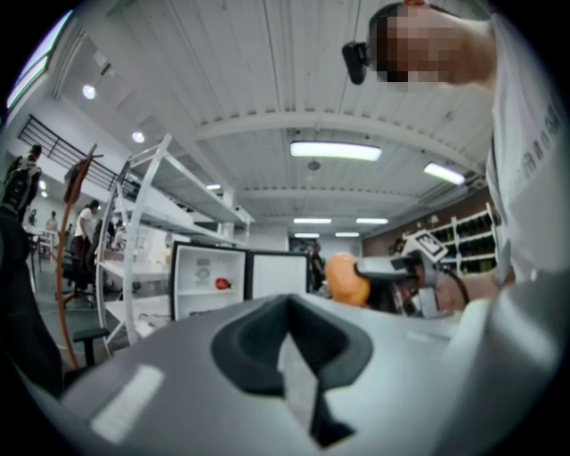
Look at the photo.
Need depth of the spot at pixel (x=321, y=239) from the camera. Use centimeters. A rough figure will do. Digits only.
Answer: 587
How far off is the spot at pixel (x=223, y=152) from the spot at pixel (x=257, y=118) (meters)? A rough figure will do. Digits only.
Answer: 0.98
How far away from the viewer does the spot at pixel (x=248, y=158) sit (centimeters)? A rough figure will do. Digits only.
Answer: 214
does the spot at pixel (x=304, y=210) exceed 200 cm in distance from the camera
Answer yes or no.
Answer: Yes.
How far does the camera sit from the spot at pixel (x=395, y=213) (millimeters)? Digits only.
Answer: 4164
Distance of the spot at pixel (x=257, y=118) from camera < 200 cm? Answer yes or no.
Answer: Yes.
